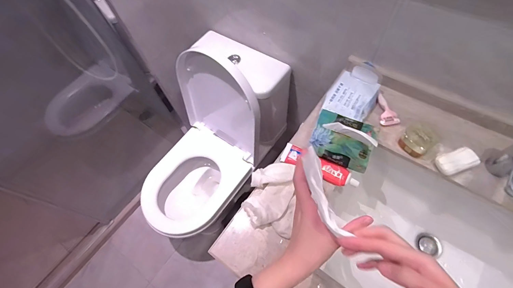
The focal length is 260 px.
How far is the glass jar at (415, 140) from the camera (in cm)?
56.3
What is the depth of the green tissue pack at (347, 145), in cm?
54.7
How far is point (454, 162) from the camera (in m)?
0.531
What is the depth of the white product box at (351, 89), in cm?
63.3
